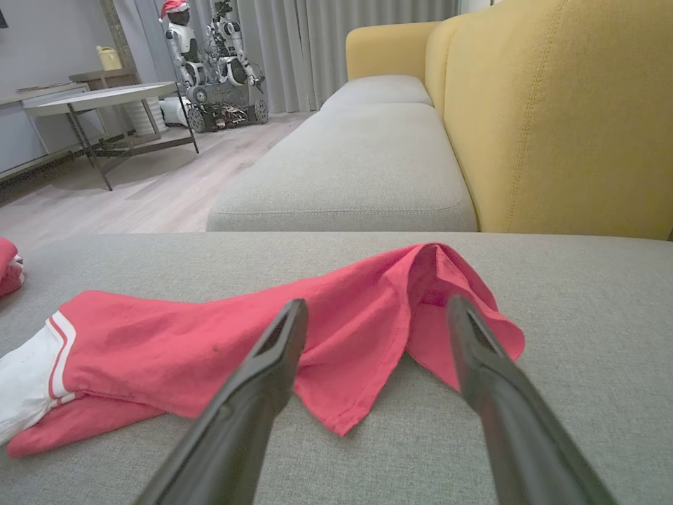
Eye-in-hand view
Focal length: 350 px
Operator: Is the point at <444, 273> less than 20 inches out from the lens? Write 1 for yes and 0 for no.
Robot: 1
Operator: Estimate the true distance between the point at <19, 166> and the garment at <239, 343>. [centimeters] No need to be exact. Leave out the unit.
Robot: 269
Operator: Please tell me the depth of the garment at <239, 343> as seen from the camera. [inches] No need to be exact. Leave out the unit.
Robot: 10
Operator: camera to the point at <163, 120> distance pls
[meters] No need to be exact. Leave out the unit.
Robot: 3.58
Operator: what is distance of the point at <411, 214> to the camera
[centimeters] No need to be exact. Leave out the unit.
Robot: 65
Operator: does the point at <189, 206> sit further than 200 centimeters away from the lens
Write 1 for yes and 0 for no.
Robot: 0
